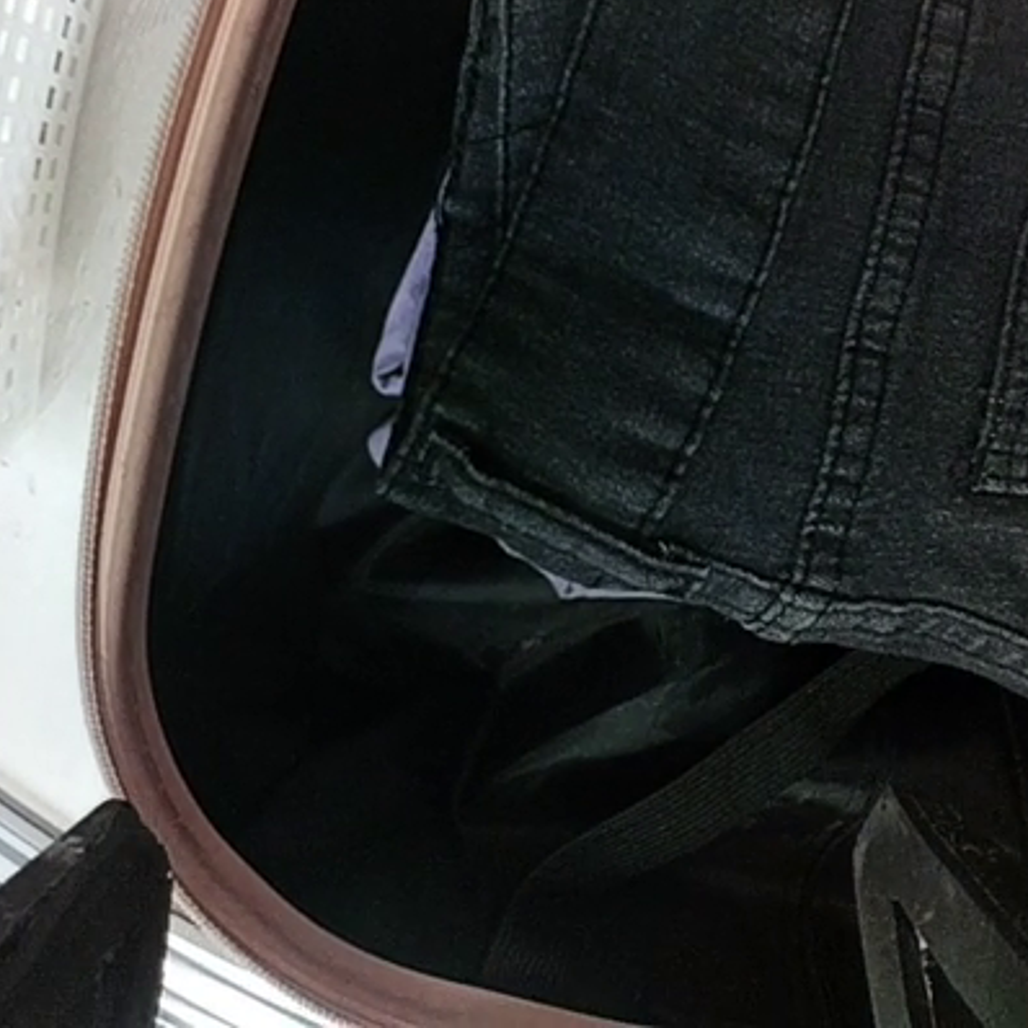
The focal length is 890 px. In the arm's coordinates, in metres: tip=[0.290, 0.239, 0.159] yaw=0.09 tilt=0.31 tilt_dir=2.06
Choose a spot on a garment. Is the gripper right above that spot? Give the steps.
Garment: pixel (848, 324)
Spot straight below the gripper: (570, 578)
Offset right in the image ≈ 0.057 m
Offset up in the image ≈ 0.054 m
Image right, in the arm's axes = (cos(yaw), sin(yaw)) = (cos(0.09), sin(0.09)) = (0.996, 0.090)
Image up, in the arm's axes = (-sin(yaw), cos(yaw)) = (-0.090, 0.996)
Move = offset right * image right + offset up * image up = 0.057 * (0.996, 0.090) + 0.054 * (-0.090, 0.996) = (0.052, 0.059) m
Target = tip + move = (0.290, 0.239) + (0.052, 0.059) = (0.342, 0.298) m
Distance to move = sqrt(0.052^2 + 0.059^2) = 0.079 m
Lined up (within 0.02 m)? 0.079 >= 0.02, so no
